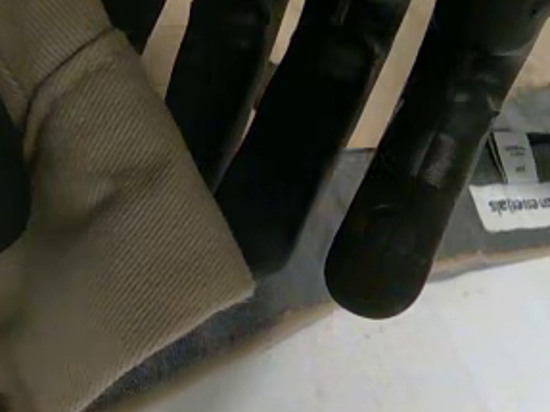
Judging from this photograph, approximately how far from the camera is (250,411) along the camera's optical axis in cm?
17.6

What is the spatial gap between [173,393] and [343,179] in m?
0.094

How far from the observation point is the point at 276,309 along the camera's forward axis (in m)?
0.197

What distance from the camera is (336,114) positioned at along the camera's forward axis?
13.9 cm

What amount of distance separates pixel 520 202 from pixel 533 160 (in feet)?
0.082

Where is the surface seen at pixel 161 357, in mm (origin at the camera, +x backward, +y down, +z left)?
(-170, 35, 26)

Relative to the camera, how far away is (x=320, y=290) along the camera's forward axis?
0.208 m

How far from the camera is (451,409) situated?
0.216m

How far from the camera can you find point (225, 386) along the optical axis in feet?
0.578

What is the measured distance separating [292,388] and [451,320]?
0.221ft

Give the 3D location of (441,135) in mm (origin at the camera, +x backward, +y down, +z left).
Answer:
(-124, -10, -25)

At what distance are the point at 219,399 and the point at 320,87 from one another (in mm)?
77

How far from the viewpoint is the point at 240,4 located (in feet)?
0.463

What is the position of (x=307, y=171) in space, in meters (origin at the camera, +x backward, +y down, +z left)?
(-0.139, -0.006, -0.005)

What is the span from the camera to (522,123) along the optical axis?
0.987 ft

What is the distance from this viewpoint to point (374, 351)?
0.689 feet
